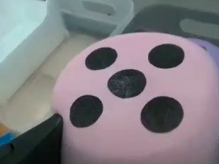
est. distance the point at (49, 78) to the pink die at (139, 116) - 27 centimetres
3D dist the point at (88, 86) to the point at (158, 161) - 4 centimetres
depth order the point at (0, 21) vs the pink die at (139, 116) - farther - The point at (0, 21)
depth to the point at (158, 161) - 7 centimetres
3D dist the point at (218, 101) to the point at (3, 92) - 30 centimetres
